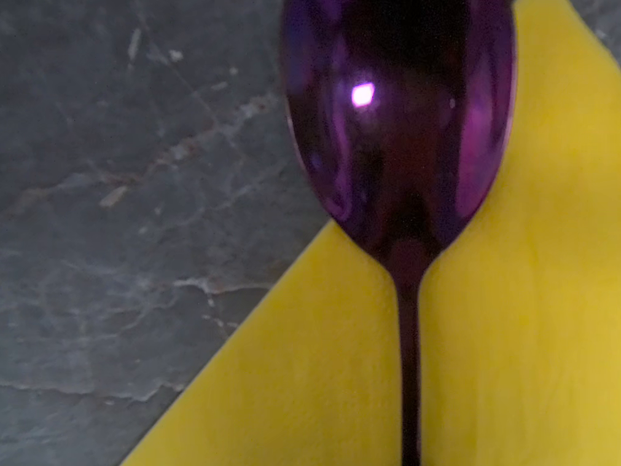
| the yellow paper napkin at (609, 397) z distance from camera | 7.8 centimetres. |
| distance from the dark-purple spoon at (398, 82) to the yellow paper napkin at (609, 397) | 7.9 centimetres. |
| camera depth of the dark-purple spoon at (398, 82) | 7.3 centimetres. |
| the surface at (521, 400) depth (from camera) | 8.2 centimetres. |
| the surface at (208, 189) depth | 9.3 centimetres. |
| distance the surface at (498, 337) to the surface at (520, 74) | 5.1 centimetres. |
